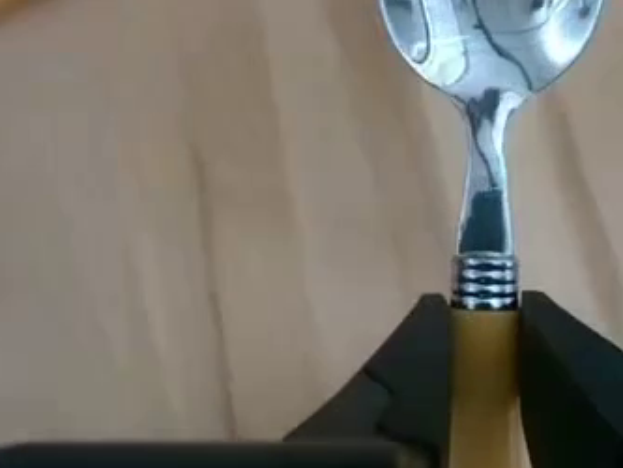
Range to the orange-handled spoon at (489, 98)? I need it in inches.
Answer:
3.7
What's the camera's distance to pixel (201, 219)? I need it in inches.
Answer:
7.0
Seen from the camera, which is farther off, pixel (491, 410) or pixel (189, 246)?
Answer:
pixel (189, 246)
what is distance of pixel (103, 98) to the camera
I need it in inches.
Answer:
7.4
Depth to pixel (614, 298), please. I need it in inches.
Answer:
6.7
